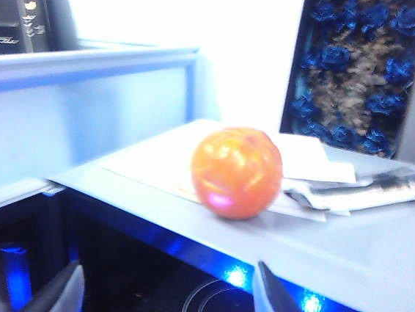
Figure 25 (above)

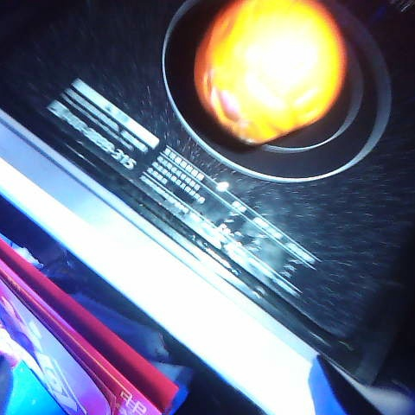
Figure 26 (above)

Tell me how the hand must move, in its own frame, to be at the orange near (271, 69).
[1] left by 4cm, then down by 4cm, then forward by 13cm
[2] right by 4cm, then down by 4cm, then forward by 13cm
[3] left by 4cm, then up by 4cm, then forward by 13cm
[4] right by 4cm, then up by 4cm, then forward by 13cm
4

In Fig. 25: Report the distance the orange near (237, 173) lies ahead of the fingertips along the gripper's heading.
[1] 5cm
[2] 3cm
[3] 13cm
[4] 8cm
3

